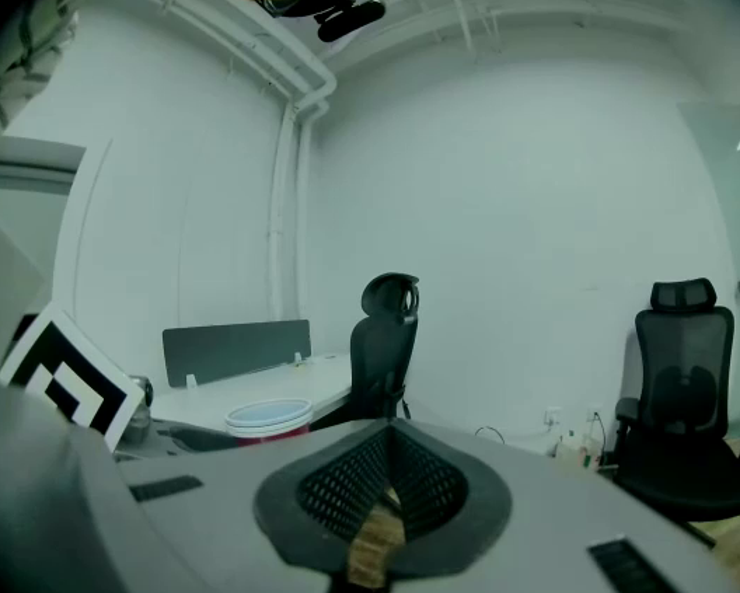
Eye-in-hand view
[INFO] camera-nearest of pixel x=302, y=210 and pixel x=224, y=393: pixel x=224, y=393
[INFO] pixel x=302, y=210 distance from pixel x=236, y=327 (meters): 0.92
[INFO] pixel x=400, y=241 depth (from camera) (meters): 1.26
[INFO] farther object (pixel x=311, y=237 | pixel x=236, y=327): pixel x=311, y=237
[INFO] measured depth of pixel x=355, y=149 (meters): 1.47
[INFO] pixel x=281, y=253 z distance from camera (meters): 1.30
